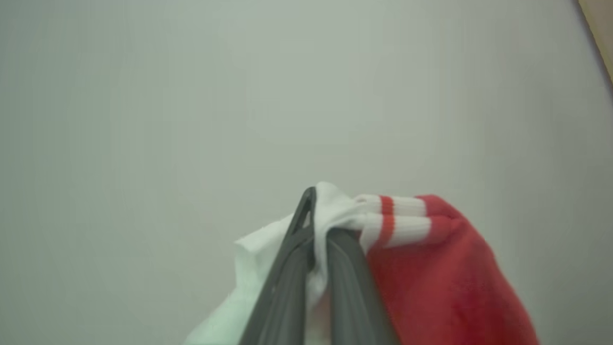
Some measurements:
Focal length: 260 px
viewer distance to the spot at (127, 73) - 0.464 m
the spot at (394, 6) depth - 0.604 m
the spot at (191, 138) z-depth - 0.473 m
